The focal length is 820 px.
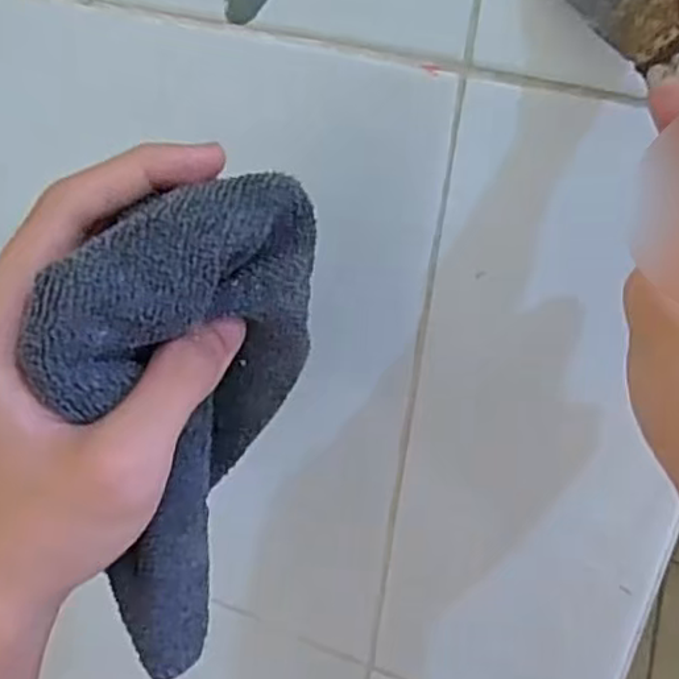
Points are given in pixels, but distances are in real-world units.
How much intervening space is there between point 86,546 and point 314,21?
0.643ft

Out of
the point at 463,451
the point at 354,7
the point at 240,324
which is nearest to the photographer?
the point at 240,324

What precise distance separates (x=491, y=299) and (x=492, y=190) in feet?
0.142

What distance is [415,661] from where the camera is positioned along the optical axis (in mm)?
405

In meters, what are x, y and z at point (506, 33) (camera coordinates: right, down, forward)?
(0.055, -0.101, 0.272)

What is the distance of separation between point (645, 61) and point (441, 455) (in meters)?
0.179

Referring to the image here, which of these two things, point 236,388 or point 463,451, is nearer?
point 236,388

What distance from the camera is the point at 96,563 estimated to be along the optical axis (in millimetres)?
248

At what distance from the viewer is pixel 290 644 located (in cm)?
43.4

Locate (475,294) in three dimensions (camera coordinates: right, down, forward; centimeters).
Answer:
(5.3, -1.7, 31.8)

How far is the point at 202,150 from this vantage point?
24.7 centimetres

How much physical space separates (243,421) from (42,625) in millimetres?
91

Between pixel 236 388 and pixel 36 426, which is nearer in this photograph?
pixel 36 426

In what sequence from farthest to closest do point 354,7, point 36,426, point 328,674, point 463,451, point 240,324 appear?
point 328,674 > point 463,451 > point 354,7 > point 240,324 > point 36,426

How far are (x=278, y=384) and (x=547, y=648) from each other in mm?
179

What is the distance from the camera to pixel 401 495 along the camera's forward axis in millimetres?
370

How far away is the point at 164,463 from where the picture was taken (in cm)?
23.9

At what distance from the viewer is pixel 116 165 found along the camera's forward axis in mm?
241

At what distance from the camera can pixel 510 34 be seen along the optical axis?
0.272 metres

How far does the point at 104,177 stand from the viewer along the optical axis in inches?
9.46

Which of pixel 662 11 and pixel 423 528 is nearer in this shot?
pixel 662 11

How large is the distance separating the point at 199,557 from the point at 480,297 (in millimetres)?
142

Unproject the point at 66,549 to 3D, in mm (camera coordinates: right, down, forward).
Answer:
(-77, 60, 235)
